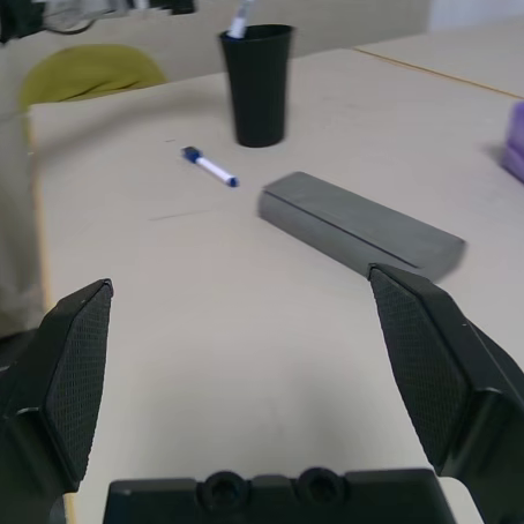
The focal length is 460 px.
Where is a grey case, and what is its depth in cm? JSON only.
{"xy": [360, 226], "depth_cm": 33.0}
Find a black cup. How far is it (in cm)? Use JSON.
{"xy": [261, 84], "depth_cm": 48.2}
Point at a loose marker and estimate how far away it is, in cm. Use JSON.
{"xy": [209, 170], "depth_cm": 48.8}
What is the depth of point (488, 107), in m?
0.553
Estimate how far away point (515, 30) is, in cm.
83.6
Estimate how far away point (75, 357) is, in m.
0.099
